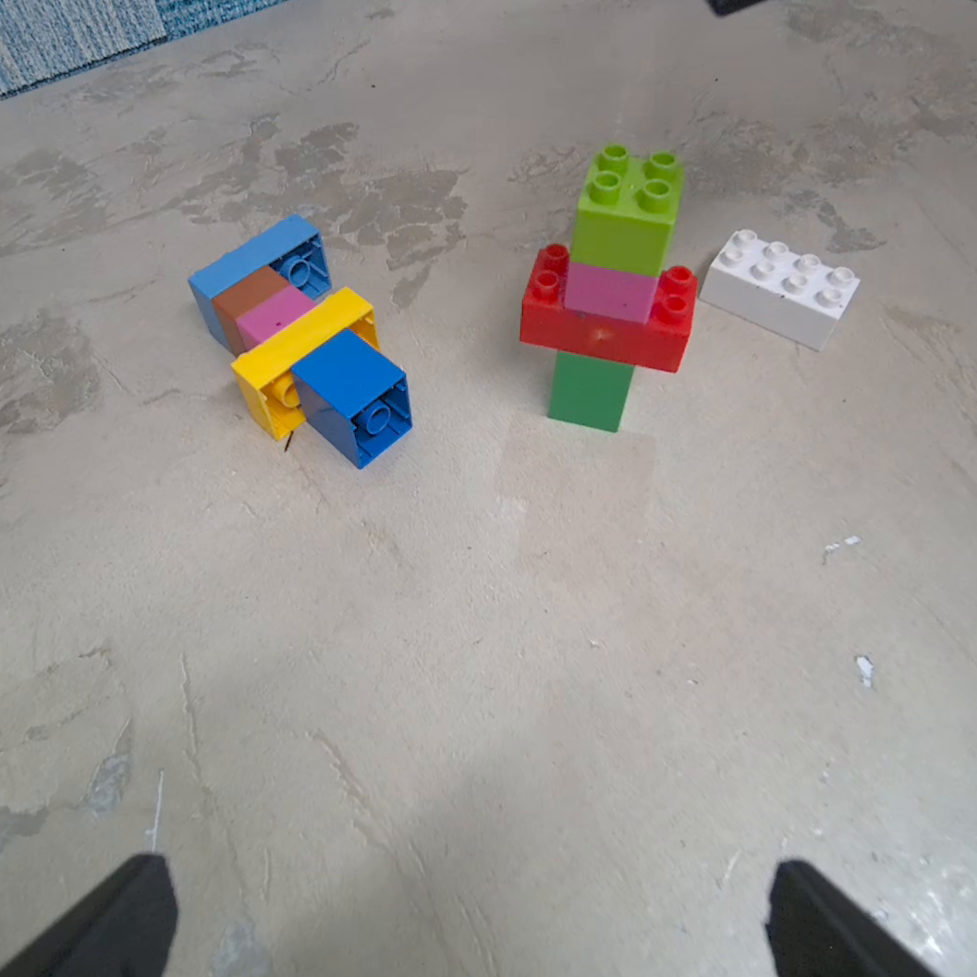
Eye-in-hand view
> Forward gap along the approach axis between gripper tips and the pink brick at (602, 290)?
Around 16.4 centimetres.
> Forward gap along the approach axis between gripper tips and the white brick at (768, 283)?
Around 25.2 centimetres.
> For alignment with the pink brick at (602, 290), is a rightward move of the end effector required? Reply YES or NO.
YES.
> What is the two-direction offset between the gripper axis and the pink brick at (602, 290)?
4.3 centimetres right, 6.2 centimetres up.
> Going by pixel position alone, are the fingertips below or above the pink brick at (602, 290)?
Below.
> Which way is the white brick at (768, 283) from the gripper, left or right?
Right.
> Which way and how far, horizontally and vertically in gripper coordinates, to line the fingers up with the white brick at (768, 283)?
13.8 centimetres right, 5.6 centimetres up.
